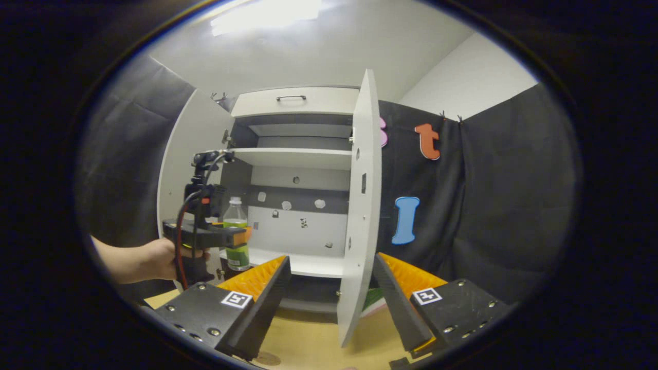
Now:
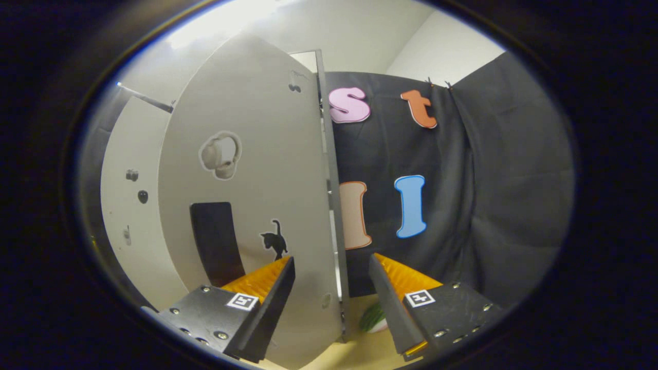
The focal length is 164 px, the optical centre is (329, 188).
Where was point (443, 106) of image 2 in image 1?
[449, 140]
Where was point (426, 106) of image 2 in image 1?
[434, 139]
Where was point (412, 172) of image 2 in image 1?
[410, 194]
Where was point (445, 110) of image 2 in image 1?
[450, 144]
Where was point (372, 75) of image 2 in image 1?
[395, 106]
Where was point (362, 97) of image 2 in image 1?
[383, 127]
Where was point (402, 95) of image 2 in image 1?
[416, 128]
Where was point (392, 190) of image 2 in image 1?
[393, 206]
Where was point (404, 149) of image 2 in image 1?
[408, 175]
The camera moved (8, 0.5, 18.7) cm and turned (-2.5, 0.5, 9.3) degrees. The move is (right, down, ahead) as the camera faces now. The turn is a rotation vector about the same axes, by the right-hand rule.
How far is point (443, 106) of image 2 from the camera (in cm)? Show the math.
Same point in image 1: (449, 140)
Lens distortion: too large to triangulate
Depth ≈ 67.8 cm
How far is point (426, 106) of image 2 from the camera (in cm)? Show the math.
Same point in image 1: (434, 139)
Lens distortion: too large to triangulate
Depth ≈ 68.2 cm
